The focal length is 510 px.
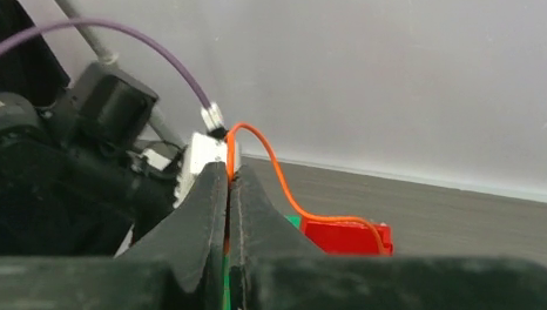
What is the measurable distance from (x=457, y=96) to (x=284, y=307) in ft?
2.62

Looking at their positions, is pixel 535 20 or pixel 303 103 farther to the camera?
pixel 303 103

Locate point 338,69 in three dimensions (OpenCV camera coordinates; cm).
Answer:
(10.3, -13.7, 81.4)

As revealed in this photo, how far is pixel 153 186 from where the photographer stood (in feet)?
1.56

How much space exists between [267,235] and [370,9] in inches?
27.42

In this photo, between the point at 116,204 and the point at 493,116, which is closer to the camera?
the point at 116,204

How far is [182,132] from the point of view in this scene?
40.31 inches

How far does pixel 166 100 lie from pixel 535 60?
63.1 cm

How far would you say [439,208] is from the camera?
0.82 metres

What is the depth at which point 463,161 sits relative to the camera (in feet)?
2.78

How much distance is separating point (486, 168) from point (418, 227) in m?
0.16

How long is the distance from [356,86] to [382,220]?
214 millimetres

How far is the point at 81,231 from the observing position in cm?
74.4

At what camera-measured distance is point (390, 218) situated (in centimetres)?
81.2

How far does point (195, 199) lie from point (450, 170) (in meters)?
0.82

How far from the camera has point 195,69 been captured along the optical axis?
0.91 metres

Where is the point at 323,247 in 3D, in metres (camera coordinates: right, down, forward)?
(0.068, 0.128, 0.732)

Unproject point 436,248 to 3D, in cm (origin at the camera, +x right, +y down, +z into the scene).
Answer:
(23.2, 13.3, 76.1)

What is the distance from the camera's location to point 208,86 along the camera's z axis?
36.36 inches

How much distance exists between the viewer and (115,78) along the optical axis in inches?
17.15

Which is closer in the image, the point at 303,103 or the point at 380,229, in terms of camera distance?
the point at 380,229

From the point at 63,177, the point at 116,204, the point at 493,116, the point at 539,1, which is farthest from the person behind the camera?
the point at 493,116

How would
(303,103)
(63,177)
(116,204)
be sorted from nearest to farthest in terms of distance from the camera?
(63,177) < (116,204) < (303,103)
